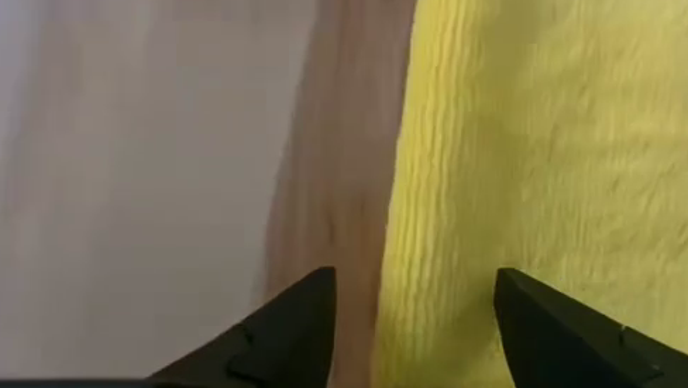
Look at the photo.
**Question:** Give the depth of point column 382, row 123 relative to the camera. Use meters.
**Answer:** It's roughly 0.125 m from the lens.

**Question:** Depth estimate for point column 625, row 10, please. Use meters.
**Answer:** Point column 625, row 10 sits about 0.123 m away.

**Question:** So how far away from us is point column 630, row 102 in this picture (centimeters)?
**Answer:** I'd estimate 12.0 cm.

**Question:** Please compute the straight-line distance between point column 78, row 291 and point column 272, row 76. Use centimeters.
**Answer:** About 7.6 cm, straight-line.

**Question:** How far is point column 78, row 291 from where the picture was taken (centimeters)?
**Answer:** 12.3 cm, roughly.

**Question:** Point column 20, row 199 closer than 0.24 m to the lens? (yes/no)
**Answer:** Yes.

